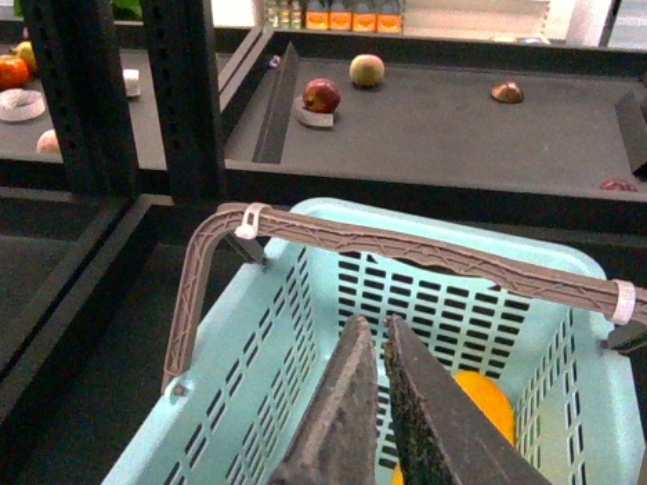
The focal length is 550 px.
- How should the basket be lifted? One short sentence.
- Grip it securely by its handle and keep it level so the contents don't roll around.
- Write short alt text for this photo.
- A gripper reaches into a pale mint basket holding orange items, with dark store shelves behind it.
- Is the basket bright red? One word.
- No
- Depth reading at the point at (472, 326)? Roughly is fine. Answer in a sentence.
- That's 55 cm.
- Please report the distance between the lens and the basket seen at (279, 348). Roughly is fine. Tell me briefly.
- Approximately 50 cm.
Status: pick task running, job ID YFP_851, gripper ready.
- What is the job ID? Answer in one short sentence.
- The job ID is YFP_851.
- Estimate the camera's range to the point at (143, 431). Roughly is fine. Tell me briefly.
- Maybe 33 cm.
